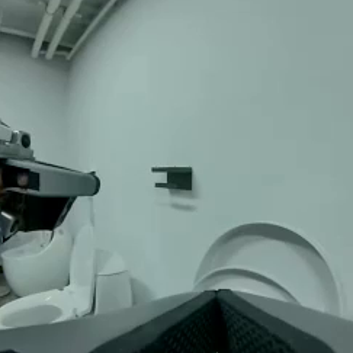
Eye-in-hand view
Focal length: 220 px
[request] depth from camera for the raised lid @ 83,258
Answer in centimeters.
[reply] 110.4
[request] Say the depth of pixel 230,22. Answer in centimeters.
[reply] 77.7
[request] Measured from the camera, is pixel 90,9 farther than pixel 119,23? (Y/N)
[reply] Y
